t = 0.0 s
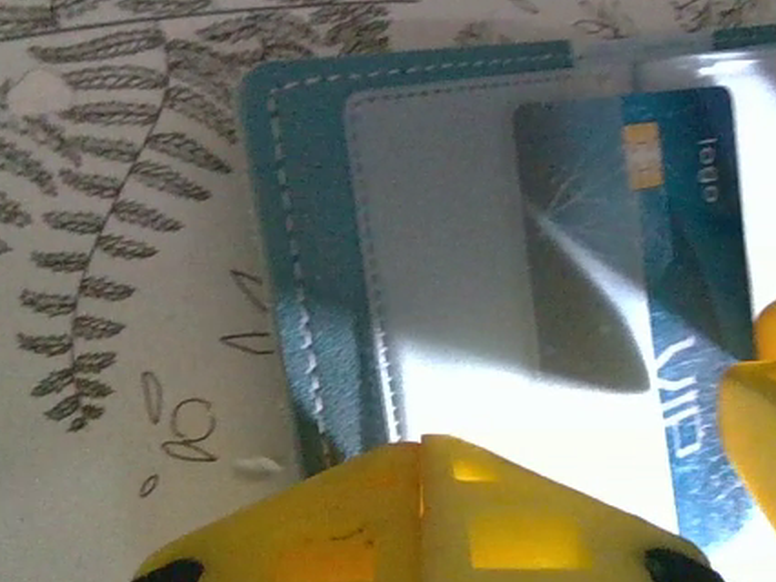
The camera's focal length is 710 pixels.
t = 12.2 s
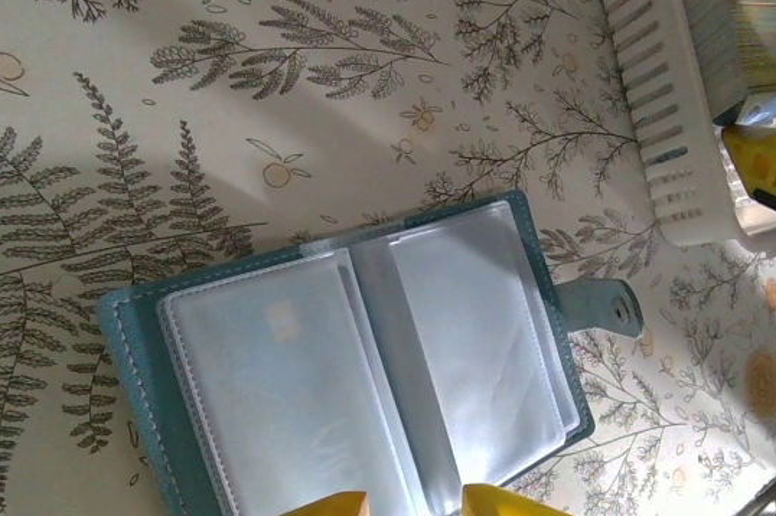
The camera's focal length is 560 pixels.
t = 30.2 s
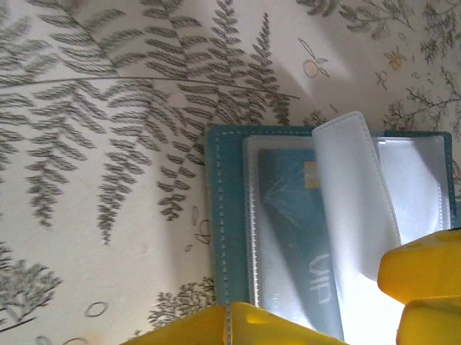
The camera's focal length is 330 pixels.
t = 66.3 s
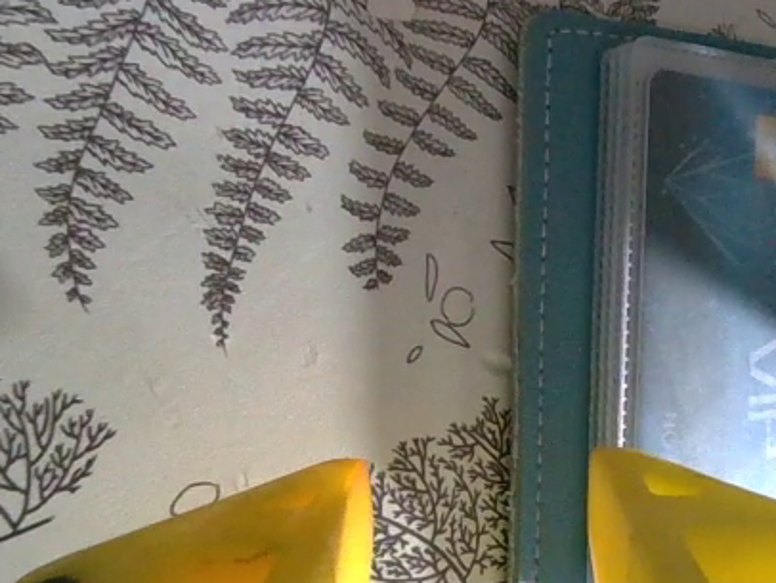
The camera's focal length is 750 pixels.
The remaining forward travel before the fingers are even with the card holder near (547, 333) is 3 cm.
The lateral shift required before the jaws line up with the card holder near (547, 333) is 1 cm to the right.
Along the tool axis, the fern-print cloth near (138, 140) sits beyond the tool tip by 2 cm.
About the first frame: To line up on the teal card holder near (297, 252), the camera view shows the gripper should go up.
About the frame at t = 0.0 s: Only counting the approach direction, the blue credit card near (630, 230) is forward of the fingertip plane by 4 cm.
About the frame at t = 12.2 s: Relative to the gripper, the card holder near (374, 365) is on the left.
